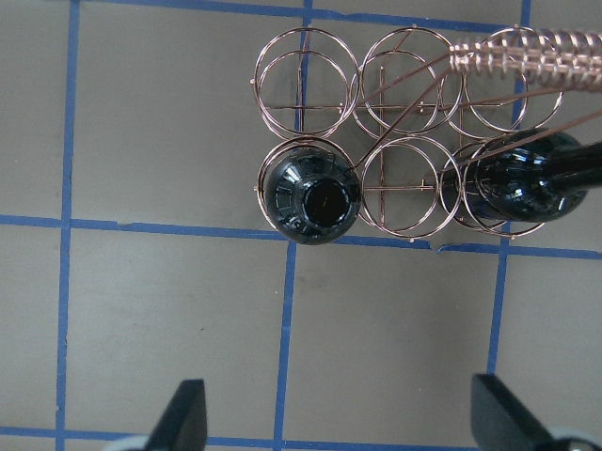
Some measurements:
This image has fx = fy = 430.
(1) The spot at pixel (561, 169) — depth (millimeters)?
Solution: 280 mm.
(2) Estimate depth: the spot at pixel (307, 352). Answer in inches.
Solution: 19.2 in.
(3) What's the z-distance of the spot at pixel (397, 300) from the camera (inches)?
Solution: 19.2 in.
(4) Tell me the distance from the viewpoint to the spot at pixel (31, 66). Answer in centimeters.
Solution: 45.3 cm.
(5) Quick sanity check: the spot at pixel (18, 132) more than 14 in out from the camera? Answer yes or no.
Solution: Yes.
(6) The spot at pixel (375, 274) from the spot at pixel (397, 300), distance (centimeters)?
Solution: 3.8 cm.
